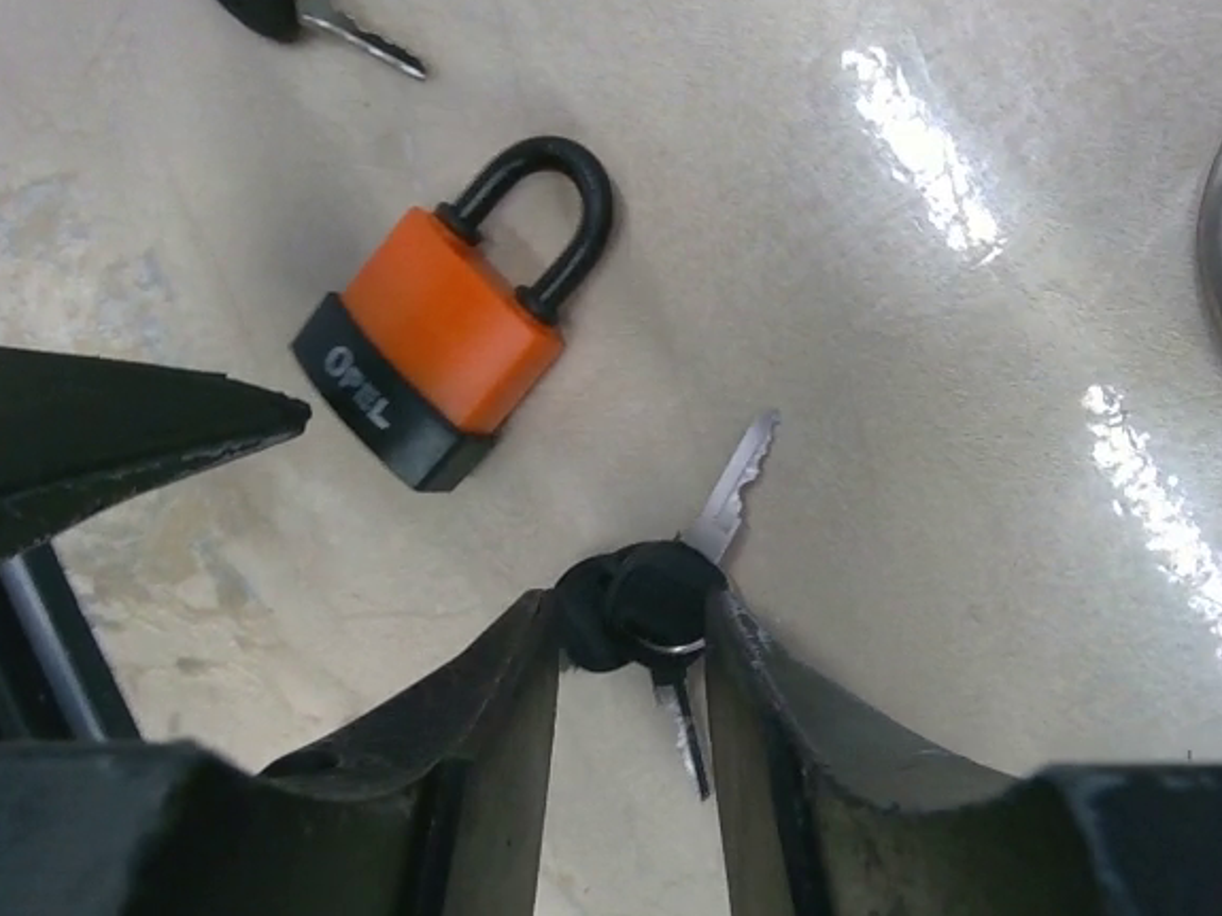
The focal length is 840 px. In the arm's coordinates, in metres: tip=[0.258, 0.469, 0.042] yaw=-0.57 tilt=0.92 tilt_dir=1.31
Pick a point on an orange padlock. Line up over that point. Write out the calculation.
Orange padlock: at (428, 351)
Going straight down, the gripper lands at: (646, 602)
Gap right in the image ≈ -0.042 m
Gap up in the image ≈ 0.048 m
Image right, in the arm's axes = (cos(yaw), sin(yaw)) = (cos(-0.57), sin(-0.57)) = (0.842, -0.540)
Image up, in the arm's axes = (-sin(yaw), cos(yaw)) = (0.540, 0.842)
Move = gap right * image right + gap up * image up = -0.042 * (0.842, -0.540) + 0.048 * (0.540, 0.842) = (-0.009, 0.063) m
Goal = tip + move = (0.258, 0.469) + (-0.009, 0.063) = (0.249, 0.532) m
Length of the move = sqrt((-0.009)^2 + 0.063^2) = 0.064 m
Already lined up (within 0.02 m)? 0.064 >= 0.02, so no
